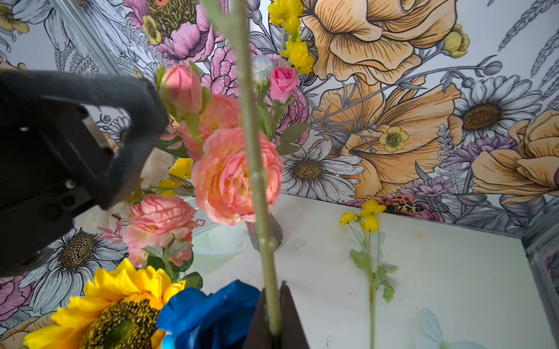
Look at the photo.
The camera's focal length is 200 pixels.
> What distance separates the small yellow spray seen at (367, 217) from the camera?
Approximately 0.592m
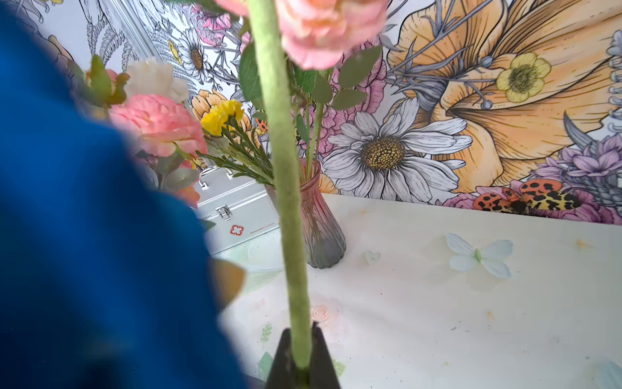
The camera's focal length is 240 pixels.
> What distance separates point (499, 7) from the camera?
Approximately 0.349m
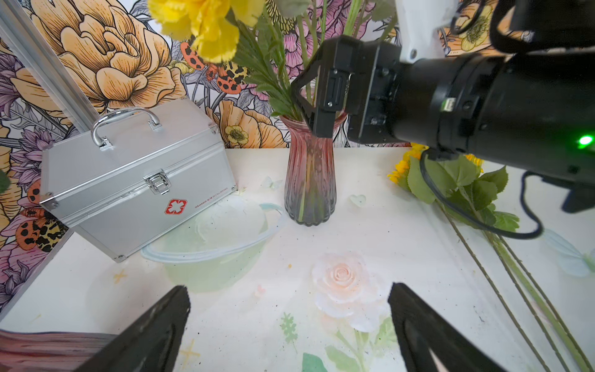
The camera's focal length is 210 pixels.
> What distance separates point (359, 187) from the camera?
Approximately 0.470m
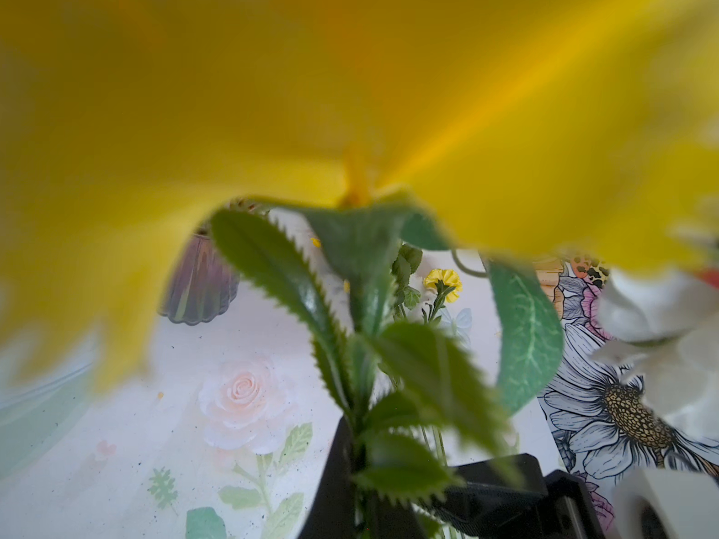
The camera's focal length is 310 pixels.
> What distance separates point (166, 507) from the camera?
Approximately 0.317m
